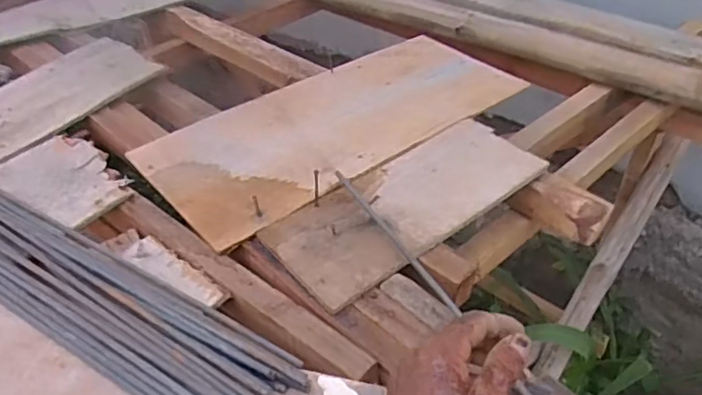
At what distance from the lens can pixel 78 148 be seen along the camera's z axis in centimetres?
85.1

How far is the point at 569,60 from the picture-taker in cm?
109.0

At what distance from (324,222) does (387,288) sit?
0.119 meters

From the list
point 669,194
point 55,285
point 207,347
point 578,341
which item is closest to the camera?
point 207,347

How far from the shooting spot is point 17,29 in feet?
3.892

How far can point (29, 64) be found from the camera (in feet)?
3.569

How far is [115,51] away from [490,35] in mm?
711

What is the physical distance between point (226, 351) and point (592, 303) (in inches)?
37.44

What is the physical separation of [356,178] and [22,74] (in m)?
0.677

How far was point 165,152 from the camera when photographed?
2.771 feet

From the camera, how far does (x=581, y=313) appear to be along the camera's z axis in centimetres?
126.4

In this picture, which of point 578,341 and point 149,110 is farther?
point 578,341

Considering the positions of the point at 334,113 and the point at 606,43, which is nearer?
the point at 334,113

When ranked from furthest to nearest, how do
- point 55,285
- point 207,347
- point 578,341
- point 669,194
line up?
1. point 669,194
2. point 578,341
3. point 55,285
4. point 207,347

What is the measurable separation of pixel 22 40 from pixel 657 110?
1.163 metres

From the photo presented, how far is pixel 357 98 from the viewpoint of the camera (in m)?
0.932

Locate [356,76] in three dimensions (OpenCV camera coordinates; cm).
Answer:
(0.9, -19.8, 98.8)

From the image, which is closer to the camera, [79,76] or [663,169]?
[79,76]

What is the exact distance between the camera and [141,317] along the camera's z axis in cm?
59.6

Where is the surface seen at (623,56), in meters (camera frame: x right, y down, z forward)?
(0.483, -0.250, 1.065)

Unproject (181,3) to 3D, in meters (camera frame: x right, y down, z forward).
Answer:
(-0.358, -0.409, 1.268)

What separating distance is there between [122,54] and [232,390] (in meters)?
0.760

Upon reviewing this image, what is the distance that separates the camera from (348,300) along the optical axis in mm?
626
